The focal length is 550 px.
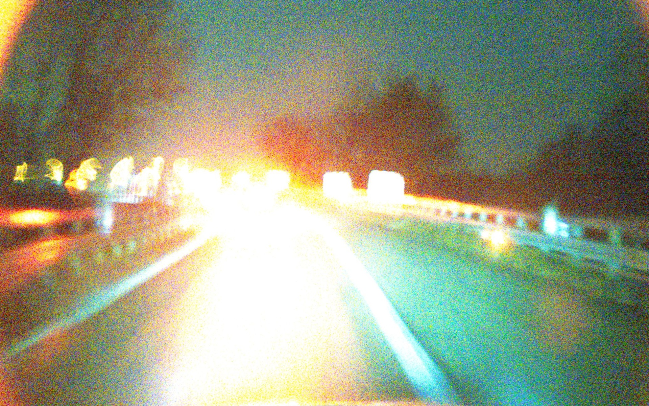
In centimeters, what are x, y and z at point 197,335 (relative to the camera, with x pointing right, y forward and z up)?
(-147, 608, -144)

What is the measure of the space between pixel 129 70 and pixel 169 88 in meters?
2.09

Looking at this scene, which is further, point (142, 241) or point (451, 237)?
point (451, 237)

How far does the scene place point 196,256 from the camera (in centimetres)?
1276

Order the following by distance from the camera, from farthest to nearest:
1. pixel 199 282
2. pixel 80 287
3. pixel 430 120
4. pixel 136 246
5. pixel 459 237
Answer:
pixel 430 120
pixel 459 237
pixel 136 246
pixel 199 282
pixel 80 287

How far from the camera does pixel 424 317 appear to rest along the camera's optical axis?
684 cm

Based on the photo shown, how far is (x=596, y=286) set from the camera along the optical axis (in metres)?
8.98

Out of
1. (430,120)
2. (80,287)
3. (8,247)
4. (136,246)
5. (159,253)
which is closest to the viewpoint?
(8,247)

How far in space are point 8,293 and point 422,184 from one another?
83.6 feet

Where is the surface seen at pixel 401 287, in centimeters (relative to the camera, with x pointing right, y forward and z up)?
(118, 907, -139)

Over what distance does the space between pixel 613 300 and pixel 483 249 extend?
6.18 metres

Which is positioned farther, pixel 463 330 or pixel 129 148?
pixel 129 148

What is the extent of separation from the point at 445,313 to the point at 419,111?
31407 mm

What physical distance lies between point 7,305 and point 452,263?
27.2 feet

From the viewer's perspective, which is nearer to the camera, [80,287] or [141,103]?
[80,287]

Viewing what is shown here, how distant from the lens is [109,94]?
25468 mm

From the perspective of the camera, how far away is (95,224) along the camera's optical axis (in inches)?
451

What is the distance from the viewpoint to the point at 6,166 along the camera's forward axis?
23166mm

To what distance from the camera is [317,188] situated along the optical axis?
133 feet

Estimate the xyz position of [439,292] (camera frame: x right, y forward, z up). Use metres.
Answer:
(1.73, 8.60, -1.39)

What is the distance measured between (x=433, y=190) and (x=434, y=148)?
6662 millimetres

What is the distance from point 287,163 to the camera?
5562cm

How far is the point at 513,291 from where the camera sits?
29.1 ft
